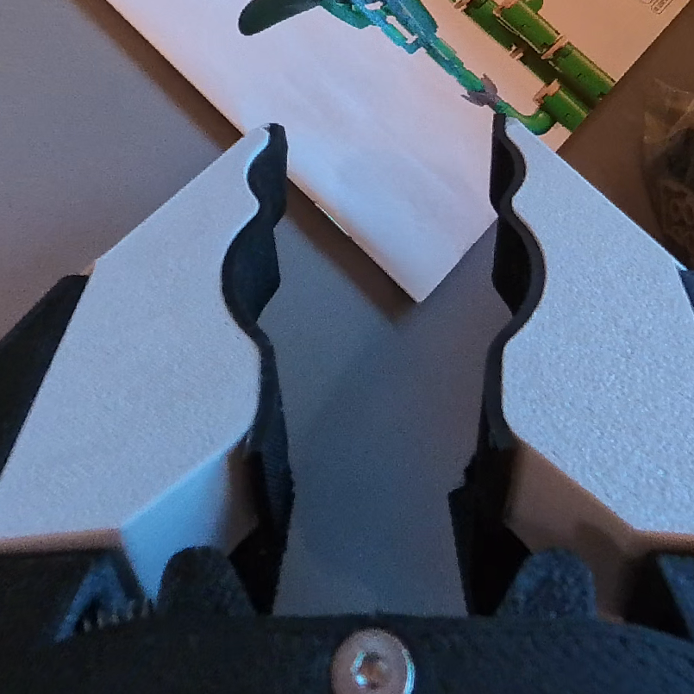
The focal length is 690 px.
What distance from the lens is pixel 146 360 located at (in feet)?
0.278

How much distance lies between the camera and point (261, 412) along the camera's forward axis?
0.078 metres

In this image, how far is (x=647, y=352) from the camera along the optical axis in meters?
0.081

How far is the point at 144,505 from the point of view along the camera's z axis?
7.2cm

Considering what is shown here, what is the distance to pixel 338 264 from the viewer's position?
0.169m

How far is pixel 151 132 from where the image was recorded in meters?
0.163

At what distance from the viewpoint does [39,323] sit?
9.0cm

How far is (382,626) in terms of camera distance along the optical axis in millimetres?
59
